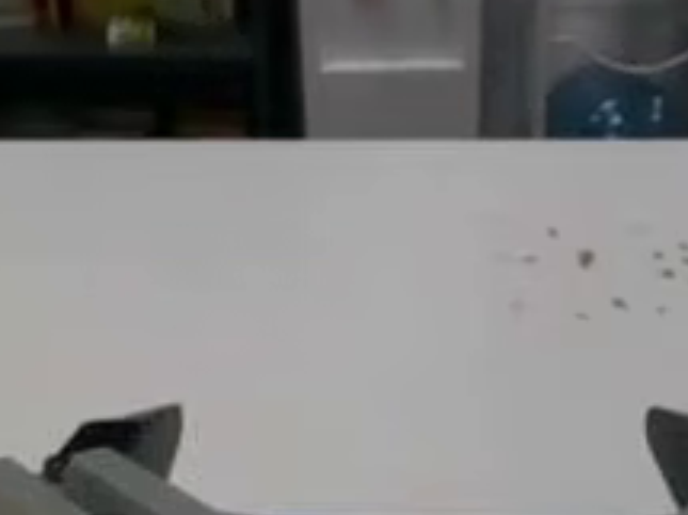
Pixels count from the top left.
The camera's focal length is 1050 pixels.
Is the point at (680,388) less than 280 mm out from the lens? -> Nope
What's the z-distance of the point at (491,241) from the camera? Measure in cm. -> 56.1 cm
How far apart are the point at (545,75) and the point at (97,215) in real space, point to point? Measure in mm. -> 1340 mm
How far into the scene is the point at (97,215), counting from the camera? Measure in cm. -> 60.3 cm
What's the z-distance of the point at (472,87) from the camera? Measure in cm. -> 174.4 cm
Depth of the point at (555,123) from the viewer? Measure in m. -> 1.814 m
